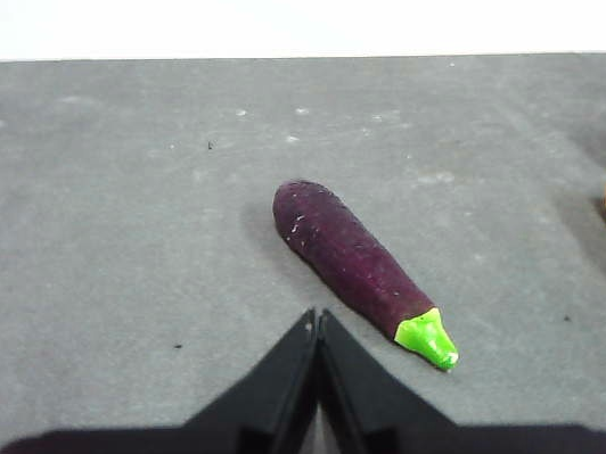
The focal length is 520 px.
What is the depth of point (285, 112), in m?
0.534
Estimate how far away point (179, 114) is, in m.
0.520
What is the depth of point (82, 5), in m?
0.629
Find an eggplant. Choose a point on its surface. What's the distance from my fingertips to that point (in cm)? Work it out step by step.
Where the fingertips would meet: pixel (316, 326), depth ≈ 13.3 cm
Eggplant: pixel (353, 264), depth ≈ 28.5 cm
Forward = object depth - fingertip depth = 28.5 - 13.3 = 15.2 cm
Right of the fingertips ≈ 2.0 cm
Down from the fingertips ≈ -0.4 cm
Total distance = sqrt(forward^2 + right^2 + down^2) = sqrt(15.2^2 + 2.0^2 + (-0.4)^2) = 15.3 cm
